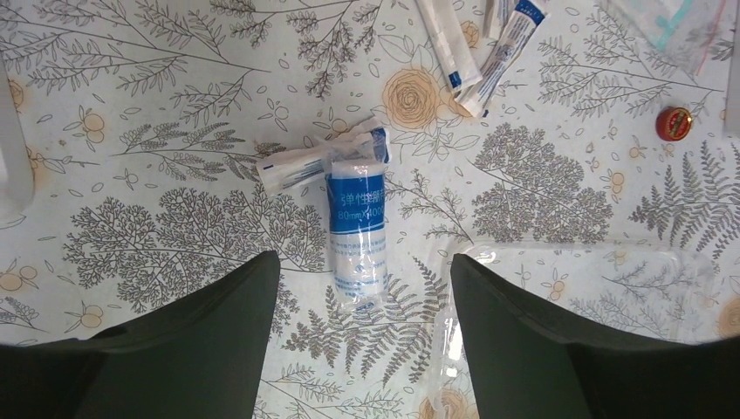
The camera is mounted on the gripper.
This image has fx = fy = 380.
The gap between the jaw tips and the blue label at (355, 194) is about 7.3 centimeters.
